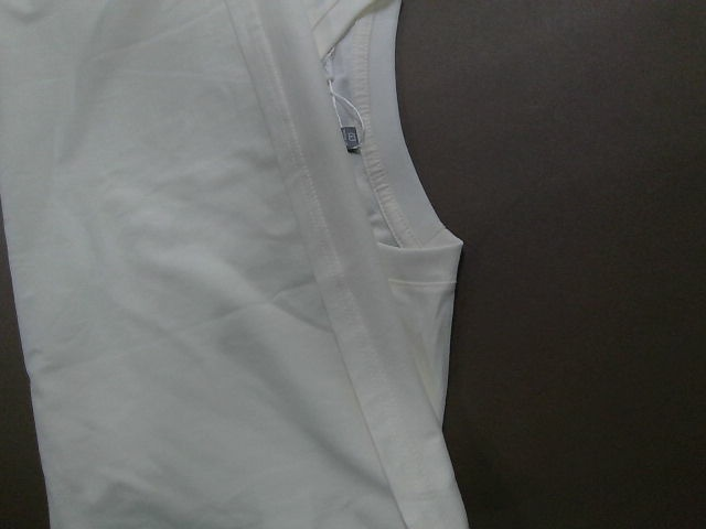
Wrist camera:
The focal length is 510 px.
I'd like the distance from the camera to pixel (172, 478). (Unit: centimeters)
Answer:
34.2 cm
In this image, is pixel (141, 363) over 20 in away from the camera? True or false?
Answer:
false
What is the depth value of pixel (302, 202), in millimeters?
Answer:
330 mm
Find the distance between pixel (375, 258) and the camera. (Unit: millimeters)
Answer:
312 mm
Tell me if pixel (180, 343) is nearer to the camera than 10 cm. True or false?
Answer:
false
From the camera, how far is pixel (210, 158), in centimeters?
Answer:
35.6 cm
